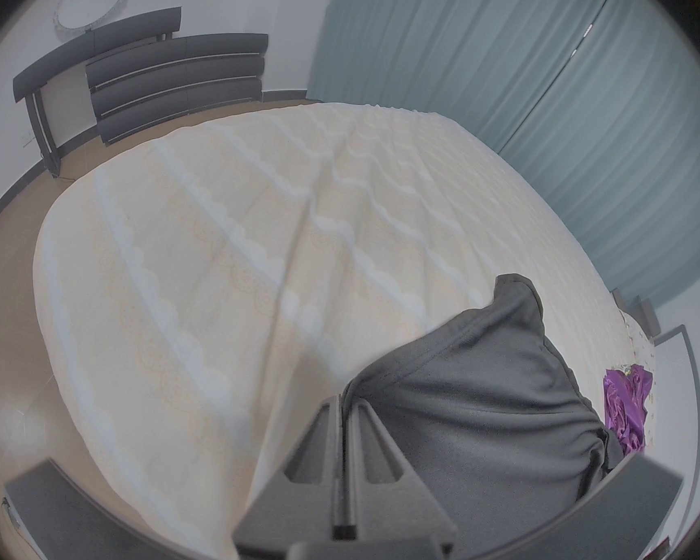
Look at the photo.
For the point at (436,120) versus the point at (387,365), closer to the camera is the point at (387,365).
The z-distance from the camera to the point at (288,269) is fourteen centimetres.
Measured from the camera, the closer of the point at (411,220) and the point at (272,403) is the point at (272,403).
